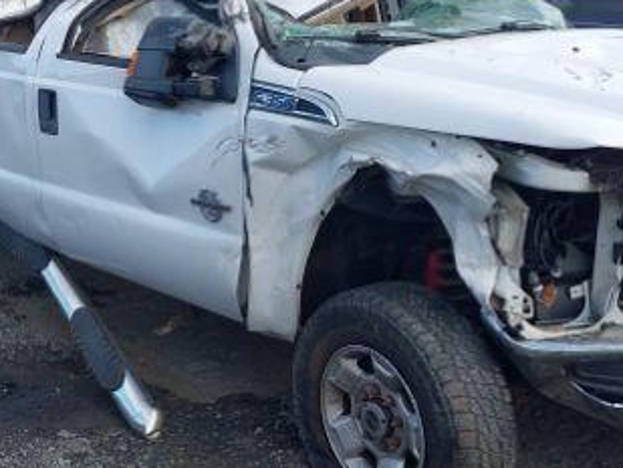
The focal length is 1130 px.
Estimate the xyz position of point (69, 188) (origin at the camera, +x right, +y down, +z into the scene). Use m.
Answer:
(-1.04, -0.20, 4.91)

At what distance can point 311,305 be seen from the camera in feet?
13.9

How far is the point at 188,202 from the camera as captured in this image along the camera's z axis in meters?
4.26

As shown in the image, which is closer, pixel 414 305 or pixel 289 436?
pixel 414 305

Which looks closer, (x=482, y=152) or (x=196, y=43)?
(x=482, y=152)

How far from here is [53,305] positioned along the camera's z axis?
6045 mm

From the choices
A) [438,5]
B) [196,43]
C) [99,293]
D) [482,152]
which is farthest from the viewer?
[99,293]

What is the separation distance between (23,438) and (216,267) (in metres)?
1.01

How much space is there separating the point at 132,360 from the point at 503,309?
7.90 feet

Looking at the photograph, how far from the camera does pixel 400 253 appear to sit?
162 inches

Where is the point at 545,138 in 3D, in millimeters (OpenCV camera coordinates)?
(636, -260, 3060)

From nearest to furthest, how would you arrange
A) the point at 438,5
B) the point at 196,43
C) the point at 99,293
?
the point at 196,43
the point at 438,5
the point at 99,293

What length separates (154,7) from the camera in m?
4.85

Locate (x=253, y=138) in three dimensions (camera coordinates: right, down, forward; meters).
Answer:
(-0.20, -0.33, 3.95)

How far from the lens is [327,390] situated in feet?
12.4

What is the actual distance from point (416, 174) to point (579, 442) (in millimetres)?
1526

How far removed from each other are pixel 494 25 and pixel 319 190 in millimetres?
1340

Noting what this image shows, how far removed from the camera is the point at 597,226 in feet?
10.8

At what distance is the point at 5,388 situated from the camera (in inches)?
192

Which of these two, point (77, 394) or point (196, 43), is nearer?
point (196, 43)

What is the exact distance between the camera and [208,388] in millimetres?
4880

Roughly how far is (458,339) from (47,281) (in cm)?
250

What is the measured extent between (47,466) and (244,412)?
0.85m
